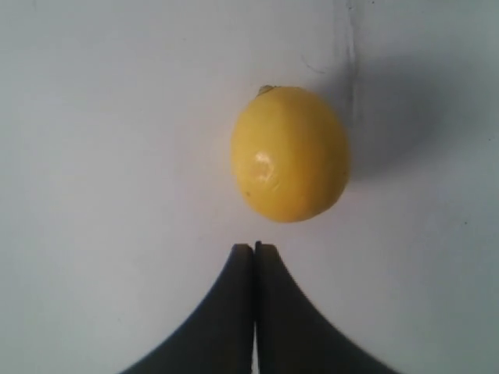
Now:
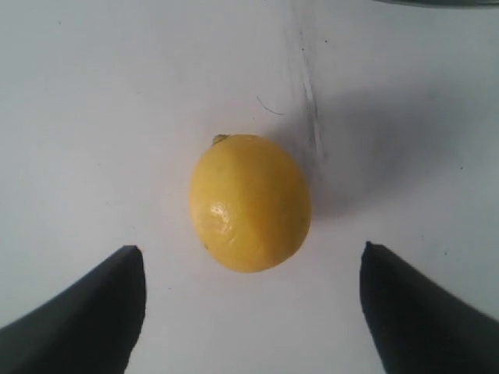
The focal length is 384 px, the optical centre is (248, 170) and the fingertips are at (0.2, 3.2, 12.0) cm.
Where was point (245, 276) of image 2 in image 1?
[282, 226]
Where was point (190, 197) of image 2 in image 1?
[234, 146]
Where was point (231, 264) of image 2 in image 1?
[272, 211]
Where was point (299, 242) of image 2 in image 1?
[337, 195]
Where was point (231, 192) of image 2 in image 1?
[279, 141]
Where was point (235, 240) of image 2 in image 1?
[279, 188]
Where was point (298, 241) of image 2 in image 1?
[337, 194]
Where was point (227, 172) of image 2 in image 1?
[275, 121]
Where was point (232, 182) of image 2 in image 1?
[280, 130]
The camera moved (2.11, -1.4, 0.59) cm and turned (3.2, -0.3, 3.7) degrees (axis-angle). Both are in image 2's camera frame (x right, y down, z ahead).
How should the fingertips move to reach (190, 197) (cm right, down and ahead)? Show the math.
Same point in image 1: (234, 146)
Lens distortion: small
Corrected for the turn = (234, 146) rotated by (-3.2, 0.3, -3.7) degrees = (235, 168)
Disparity in x = 235 - 190 = 45 px
Pixels from centre = 235 - 248 = -13 px
Depth = (focal length * move right - pixels from centre * move ahead) / disparity = (384 * 2.11 - (-13) * 0.59) / 45 = (810.24 - (-7.67)) / 45 = 817.91 / 45 = 18.2 cm
Right of the camera = (x - centre x) * depth / focal length = (190 - 248) * 18.2 / 384 = -2.7 cm
Down from the camera = (y - centre y) * depth / focal length = (197 - 170) * 18.2 / 384 = 1.3 cm
From the fingertips = (right, down, depth) - fingertips = (-2.7, 1.3, 18.2) - (0.2, 3.2, 12.0) = (-2.9, -1.9, 6.2) cm
Between the fingers? no
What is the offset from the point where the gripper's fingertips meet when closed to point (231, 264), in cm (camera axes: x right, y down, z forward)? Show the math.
Same point in image 1: (272, 211)
Lens distortion: small
Corrected for the turn = (272, 211) rotated by (-3.2, 0.3, -3.7) degrees = (278, 231)
Disparity in x = 278 - 231 = 47 px
Pixels from centre = 278 - 248 = 30 px
Depth = (focal length * move right - pixels from centre * move ahead) / disparity = (384 * 2.11 - 30 * 0.59) / 47 = (810.24 - 17.7) / 47 = 792.54 / 47 = 16.9 cm
Right of the camera = (x - centre x) * depth / focal length = (231 - 248) * 16.9 / 384 = -0.7 cm
Down from the camera = (y - centre y) * depth / focal length = (264 - 170) * 16.9 / 384 = 4.1 cm
From the fingertips = (right, down, depth) - fingertips = (-0.7, 4.1, 16.9) - (0.2, 3.2, 12.0) = (-0.9, 0.9, 4.9) cm
Between the fingers? no
